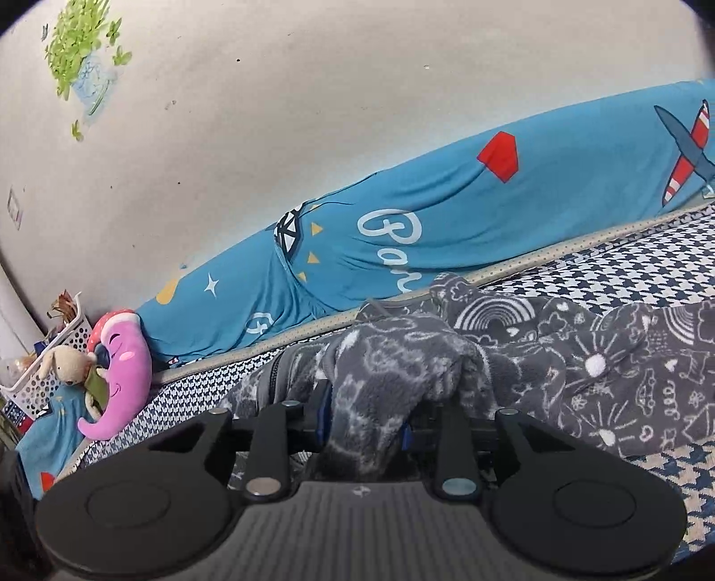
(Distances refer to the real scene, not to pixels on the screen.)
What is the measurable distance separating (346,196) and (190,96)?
0.370m

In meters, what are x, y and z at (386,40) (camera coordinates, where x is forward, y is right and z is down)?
(0.365, 0.039, -0.390)

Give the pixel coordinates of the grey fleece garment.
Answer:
(581, 358)

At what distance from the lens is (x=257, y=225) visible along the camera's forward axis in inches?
23.21

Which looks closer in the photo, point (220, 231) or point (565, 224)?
point (565, 224)

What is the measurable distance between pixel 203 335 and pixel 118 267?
40.0 cm

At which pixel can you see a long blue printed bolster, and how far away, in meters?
(536, 201), 0.353 meters

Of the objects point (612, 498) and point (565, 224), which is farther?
point (565, 224)

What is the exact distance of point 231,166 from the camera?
1.746 ft

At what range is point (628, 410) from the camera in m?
0.167

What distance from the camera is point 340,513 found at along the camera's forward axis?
0.164 ft

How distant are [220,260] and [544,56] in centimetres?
64.2

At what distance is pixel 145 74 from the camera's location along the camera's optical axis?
16.91 inches

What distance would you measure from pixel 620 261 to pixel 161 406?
80.0cm

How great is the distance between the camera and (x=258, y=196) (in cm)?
55.7

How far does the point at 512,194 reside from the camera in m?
0.362

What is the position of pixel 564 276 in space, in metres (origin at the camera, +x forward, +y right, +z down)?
(0.323, 0.229, -0.038)

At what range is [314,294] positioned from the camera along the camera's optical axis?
0.500m

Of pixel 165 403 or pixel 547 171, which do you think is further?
pixel 165 403
